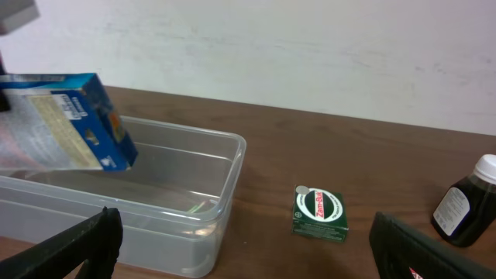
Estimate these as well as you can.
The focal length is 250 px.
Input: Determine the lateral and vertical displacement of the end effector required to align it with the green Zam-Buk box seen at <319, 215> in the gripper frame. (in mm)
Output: 85 mm to the right; 132 mm down.
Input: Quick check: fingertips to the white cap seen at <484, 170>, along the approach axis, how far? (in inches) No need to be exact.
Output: 6 in.
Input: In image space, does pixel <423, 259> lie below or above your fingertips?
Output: Below.
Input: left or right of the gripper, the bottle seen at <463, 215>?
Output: Right.
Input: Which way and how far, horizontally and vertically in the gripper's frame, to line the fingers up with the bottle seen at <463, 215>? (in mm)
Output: 247 mm to the right; 127 mm down.
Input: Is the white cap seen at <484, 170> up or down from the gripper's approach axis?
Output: Down.
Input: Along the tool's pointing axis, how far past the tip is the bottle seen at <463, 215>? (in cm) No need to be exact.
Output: 15 cm.
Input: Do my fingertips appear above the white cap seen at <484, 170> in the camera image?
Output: No.
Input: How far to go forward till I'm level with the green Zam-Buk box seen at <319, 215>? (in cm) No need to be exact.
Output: 16 cm.
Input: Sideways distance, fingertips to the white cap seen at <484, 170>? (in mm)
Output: 254 mm to the right.
